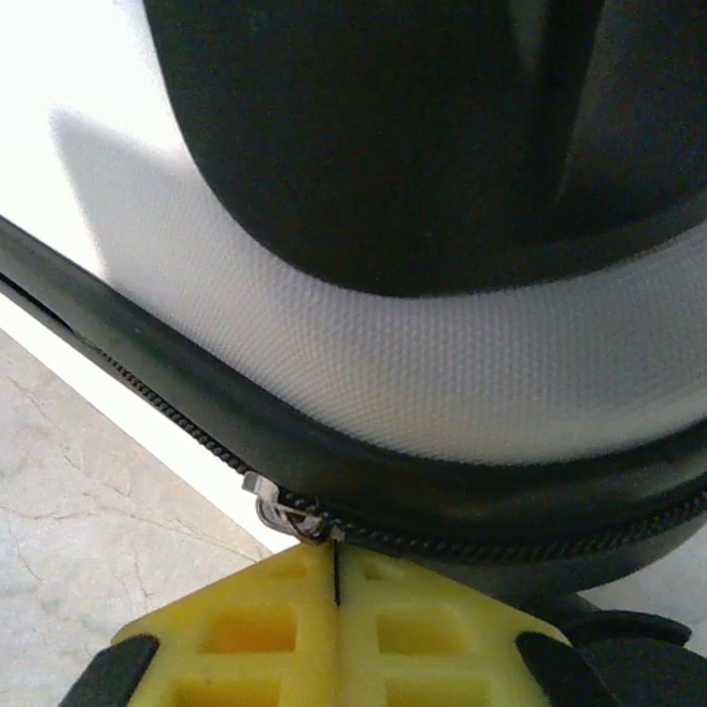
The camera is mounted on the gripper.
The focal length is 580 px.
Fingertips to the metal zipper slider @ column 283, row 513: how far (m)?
It measures 0.016 metres.
